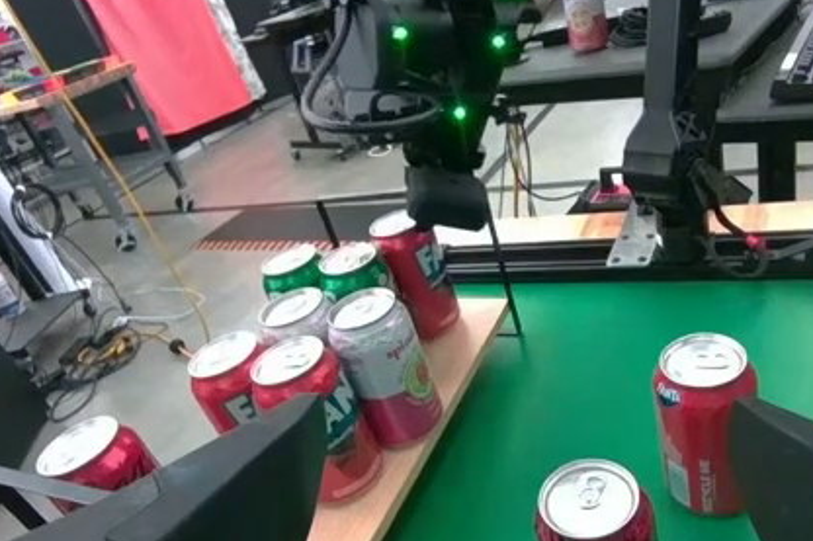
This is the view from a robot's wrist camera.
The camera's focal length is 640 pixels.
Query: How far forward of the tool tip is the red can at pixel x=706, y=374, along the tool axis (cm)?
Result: Estimated 26.4 centimetres.
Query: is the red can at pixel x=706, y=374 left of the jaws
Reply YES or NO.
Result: NO
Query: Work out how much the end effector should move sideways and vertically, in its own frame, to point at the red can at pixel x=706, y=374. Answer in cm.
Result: It's 13.7 centimetres right and 11.7 centimetres down.
